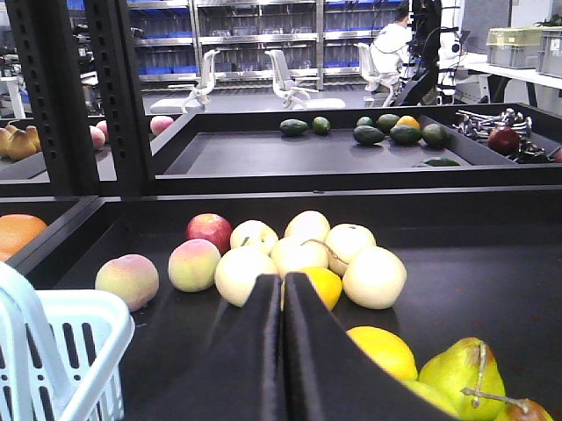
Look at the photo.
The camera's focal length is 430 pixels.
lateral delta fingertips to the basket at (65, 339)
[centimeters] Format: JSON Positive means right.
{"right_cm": -17.8}
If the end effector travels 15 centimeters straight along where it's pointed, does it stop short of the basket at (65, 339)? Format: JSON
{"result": true}
